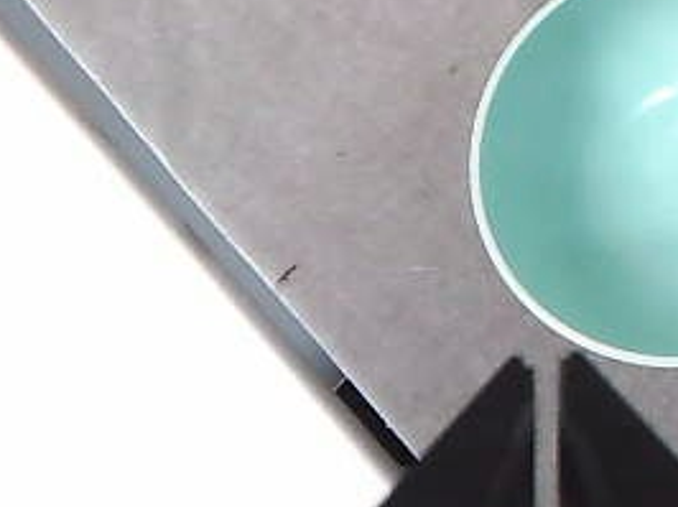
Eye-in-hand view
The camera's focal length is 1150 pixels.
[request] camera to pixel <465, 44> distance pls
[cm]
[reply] 40 centimetres.
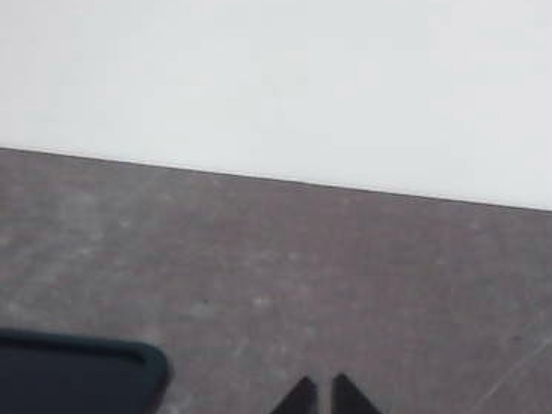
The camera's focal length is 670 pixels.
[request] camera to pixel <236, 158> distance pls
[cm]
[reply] 74 centimetres.
